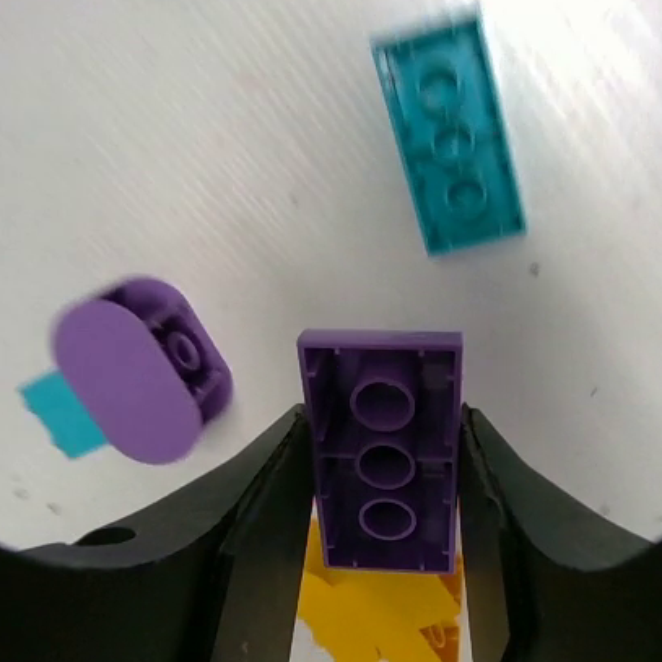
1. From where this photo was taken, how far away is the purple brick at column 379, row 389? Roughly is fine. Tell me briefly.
Looks like 13cm.
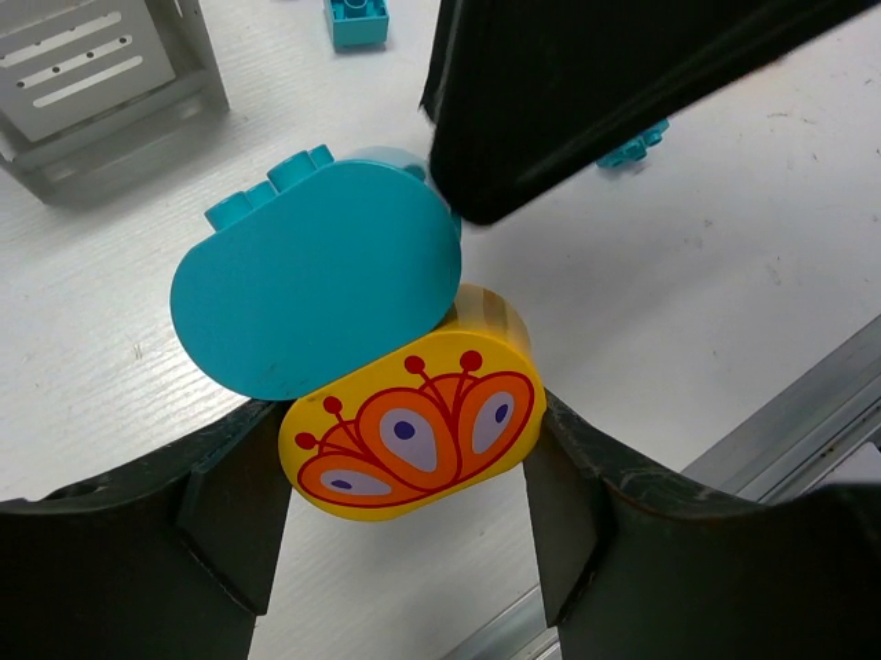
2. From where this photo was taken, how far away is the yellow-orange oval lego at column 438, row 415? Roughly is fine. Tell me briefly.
Looks like 12cm.
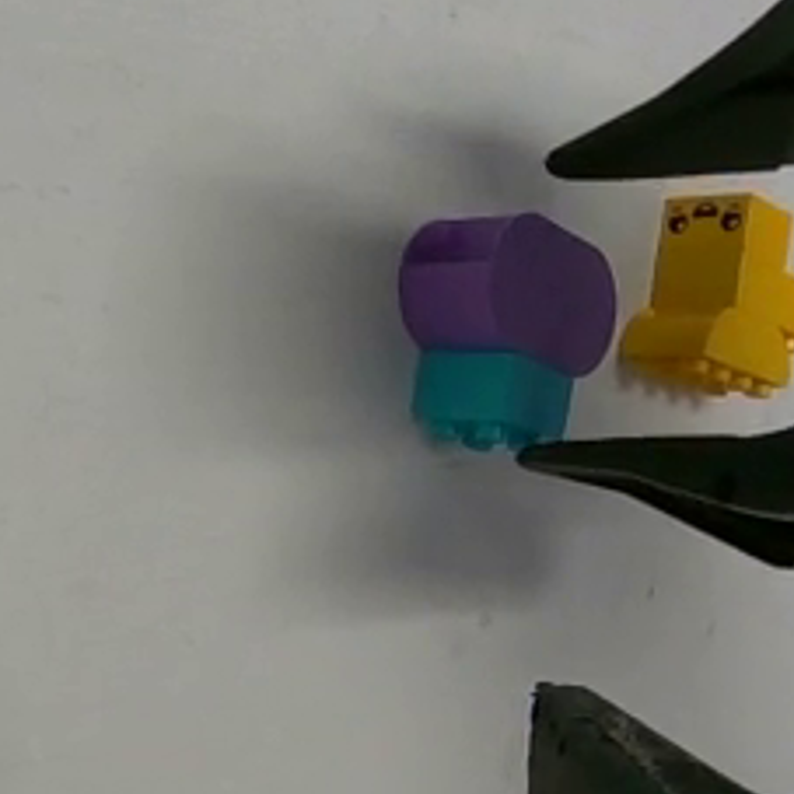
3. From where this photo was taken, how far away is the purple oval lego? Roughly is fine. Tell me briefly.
Looks like 36cm.
